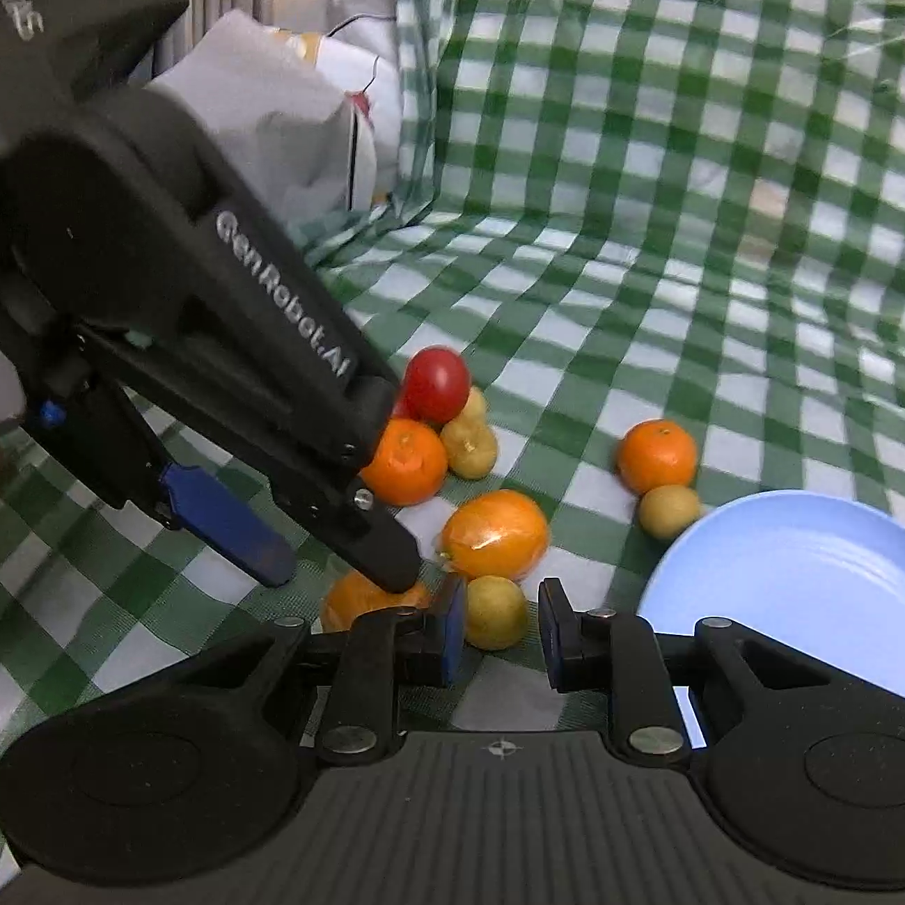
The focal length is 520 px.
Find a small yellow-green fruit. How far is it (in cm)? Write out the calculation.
Position in the image: (496, 612)
Endpoints: (496, 651), (497, 576)
Span in pixels = sqrt((497 - 496)^2 + (651 - 576)^2) = 75 px
Real span ≈ 2.6 cm
Distance = focal length * real span / span in pixels = 520 * 2.6 / 75 = 18.0 cm
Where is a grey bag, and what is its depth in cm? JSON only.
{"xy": [279, 119], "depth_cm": 30.5}
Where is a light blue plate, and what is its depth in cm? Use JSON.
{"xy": [836, 599], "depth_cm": 19.8}
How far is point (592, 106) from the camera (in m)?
0.403
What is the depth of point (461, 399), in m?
0.234
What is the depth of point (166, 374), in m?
0.083
